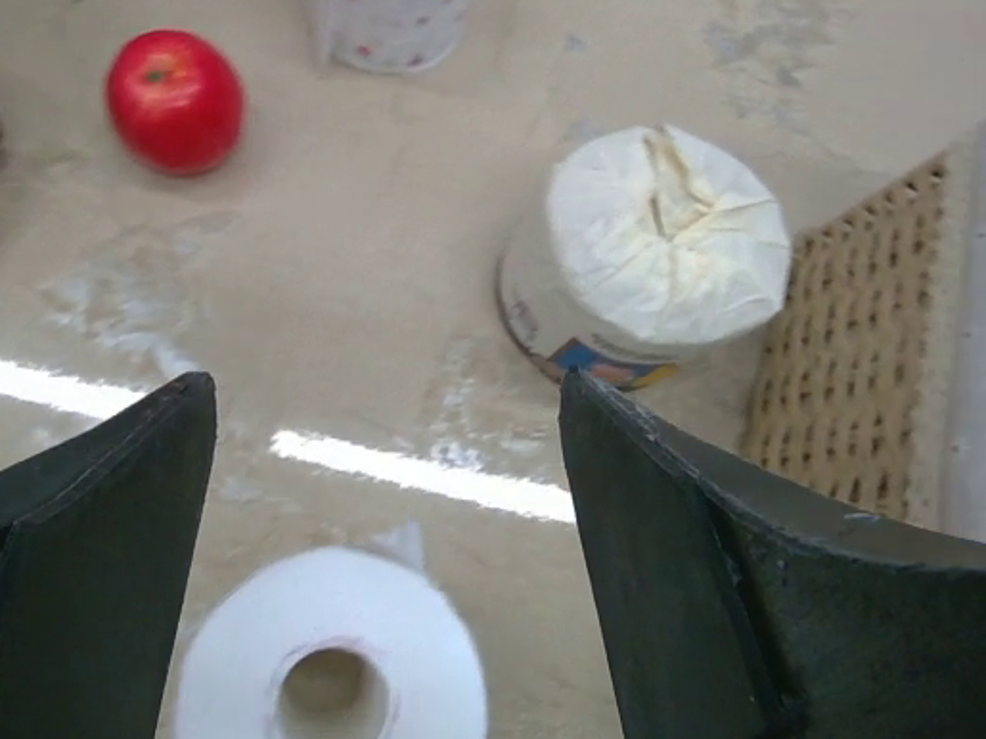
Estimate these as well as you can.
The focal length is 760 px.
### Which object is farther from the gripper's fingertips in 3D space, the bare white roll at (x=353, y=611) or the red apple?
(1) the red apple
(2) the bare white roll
1

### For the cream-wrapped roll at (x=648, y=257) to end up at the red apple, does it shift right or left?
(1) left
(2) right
1

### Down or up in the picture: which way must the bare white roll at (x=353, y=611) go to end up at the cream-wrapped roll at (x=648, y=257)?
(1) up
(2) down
1

